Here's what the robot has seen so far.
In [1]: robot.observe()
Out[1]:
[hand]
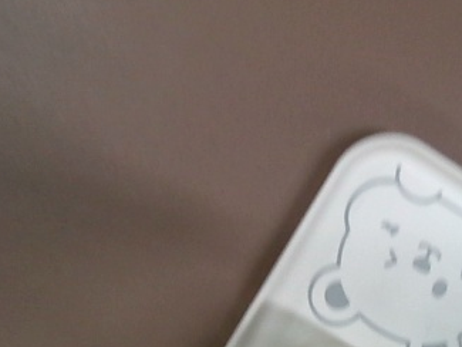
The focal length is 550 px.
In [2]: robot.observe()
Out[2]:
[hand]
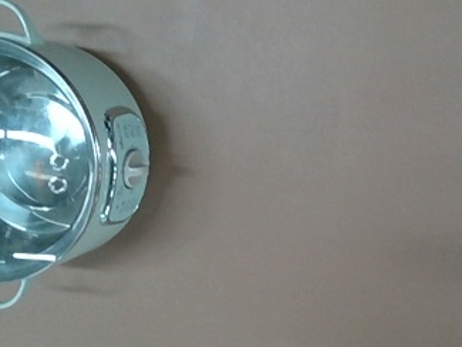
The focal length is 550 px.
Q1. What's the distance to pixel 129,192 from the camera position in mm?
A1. 602 millimetres.

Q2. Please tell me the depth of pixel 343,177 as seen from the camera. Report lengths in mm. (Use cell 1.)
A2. 274 millimetres.

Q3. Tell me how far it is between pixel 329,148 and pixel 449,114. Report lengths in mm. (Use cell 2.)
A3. 139 millimetres.

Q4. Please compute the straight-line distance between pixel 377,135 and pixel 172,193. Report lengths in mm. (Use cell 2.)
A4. 250 millimetres.

